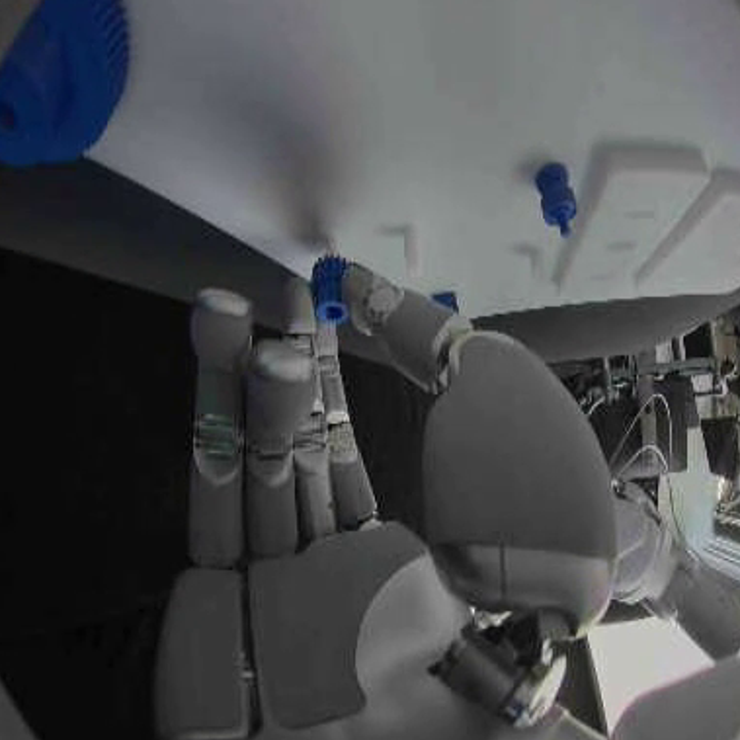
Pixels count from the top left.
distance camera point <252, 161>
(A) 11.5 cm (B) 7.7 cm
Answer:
(B)
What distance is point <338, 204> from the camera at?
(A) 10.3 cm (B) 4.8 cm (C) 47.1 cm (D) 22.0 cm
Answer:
(A)
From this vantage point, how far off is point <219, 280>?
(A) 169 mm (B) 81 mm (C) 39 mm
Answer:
(A)
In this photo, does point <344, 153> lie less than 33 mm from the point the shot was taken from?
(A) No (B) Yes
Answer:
(A)
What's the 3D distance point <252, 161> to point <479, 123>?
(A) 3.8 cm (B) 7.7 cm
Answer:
(B)
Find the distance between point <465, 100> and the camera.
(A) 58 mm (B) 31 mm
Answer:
(A)
